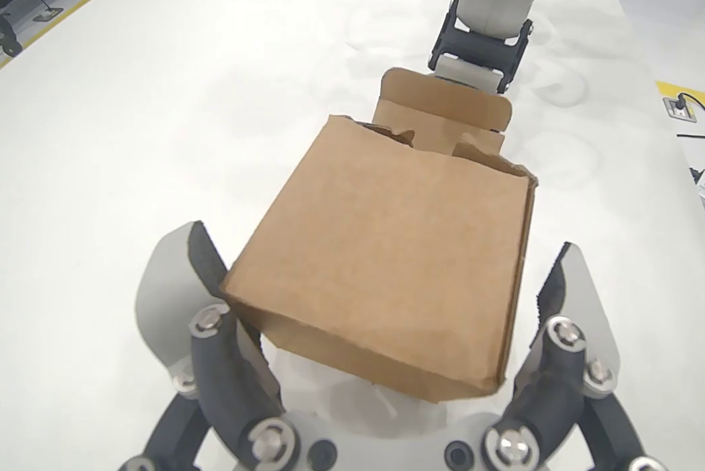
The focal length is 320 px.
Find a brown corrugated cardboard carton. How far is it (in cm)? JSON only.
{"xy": [383, 265], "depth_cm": 9.5}
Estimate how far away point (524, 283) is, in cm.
18.5
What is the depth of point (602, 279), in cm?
19.1
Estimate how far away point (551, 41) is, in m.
0.331
